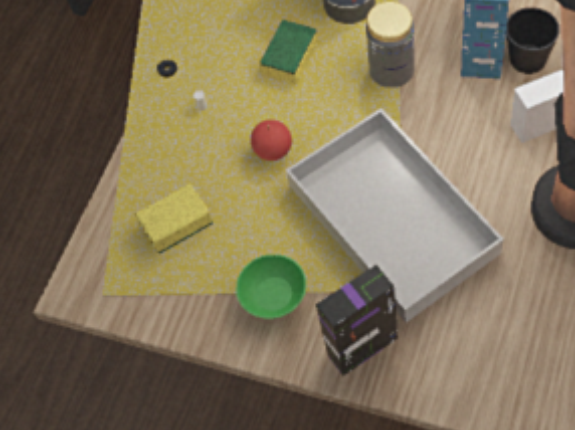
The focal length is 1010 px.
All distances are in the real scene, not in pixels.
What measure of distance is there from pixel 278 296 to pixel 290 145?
0.24 m

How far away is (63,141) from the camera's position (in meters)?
2.79

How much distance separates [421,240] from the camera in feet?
4.88

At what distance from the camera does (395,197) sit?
1.53m

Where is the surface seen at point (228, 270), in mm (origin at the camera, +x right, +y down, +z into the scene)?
(-86, 81, 1505)

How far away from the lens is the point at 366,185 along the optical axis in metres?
1.54

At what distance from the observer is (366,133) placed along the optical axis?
5.183 feet

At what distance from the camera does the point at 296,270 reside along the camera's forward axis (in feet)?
4.81

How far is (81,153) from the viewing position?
108.85 inches

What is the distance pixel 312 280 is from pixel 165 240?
222mm

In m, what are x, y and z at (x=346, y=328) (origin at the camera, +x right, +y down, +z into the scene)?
(0.074, 0.144, 1.280)

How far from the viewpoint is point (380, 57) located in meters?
1.56
